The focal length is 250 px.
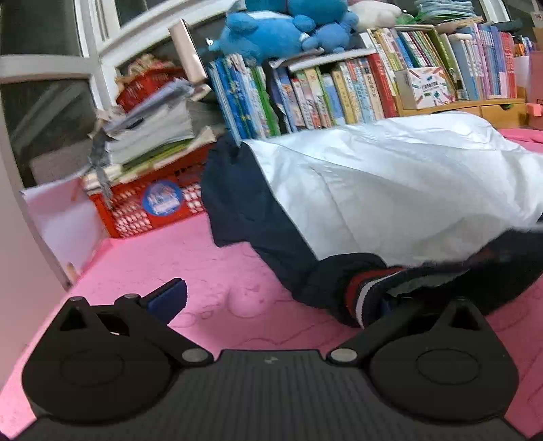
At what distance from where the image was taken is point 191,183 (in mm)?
487

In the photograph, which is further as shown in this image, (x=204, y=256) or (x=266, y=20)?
(x=266, y=20)

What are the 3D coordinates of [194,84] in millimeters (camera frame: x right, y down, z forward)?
(-148, -263, 426)

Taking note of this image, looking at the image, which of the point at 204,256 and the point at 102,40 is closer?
the point at 204,256

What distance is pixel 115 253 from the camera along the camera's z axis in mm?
456

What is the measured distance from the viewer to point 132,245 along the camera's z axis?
0.465 metres

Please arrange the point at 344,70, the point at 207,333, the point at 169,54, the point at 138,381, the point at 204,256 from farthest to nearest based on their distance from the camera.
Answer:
the point at 169,54, the point at 344,70, the point at 204,256, the point at 207,333, the point at 138,381

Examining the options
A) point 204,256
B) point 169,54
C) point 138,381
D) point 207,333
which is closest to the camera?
point 138,381

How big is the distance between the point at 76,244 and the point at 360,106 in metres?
0.673

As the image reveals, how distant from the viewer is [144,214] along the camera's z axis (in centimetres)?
51.3

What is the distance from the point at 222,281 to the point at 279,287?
0.230 feet

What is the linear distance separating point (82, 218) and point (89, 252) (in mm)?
79

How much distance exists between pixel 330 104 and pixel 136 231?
51.1cm

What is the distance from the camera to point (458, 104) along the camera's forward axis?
1.378 ft

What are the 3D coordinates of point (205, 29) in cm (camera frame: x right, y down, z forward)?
(-17.8, -52.3, 53.6)

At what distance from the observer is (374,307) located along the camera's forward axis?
10.7 centimetres

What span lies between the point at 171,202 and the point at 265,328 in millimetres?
396

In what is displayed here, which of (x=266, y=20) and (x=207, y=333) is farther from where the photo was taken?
(x=266, y=20)

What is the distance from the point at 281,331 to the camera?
178 mm

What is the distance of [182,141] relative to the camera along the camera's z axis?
0.393 meters

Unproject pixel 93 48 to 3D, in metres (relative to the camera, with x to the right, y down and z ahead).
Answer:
(-0.557, -0.540, 0.507)

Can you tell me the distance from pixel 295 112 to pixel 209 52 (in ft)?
0.862

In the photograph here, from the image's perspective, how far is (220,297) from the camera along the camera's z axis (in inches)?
9.47
